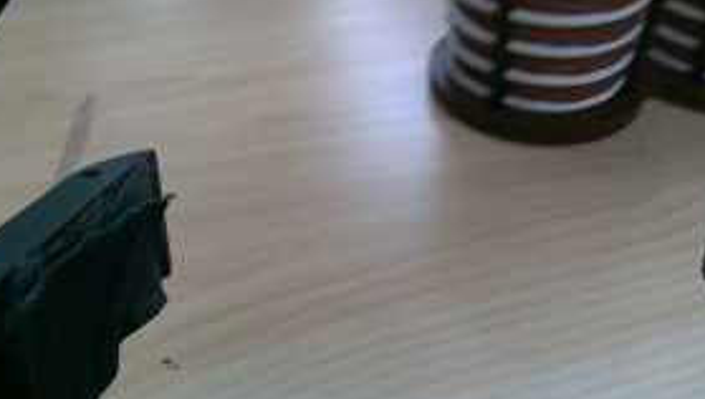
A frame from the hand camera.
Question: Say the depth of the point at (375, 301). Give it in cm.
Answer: Approximately 18.8 centimeters.

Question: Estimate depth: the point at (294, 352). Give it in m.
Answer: Roughly 0.176 meters.

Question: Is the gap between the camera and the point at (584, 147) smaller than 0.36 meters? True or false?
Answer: True

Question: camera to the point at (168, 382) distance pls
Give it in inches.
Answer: I'd say 6.8 inches.

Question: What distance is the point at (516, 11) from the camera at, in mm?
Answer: Somewhere near 211 millimeters.

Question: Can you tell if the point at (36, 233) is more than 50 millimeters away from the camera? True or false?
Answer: True

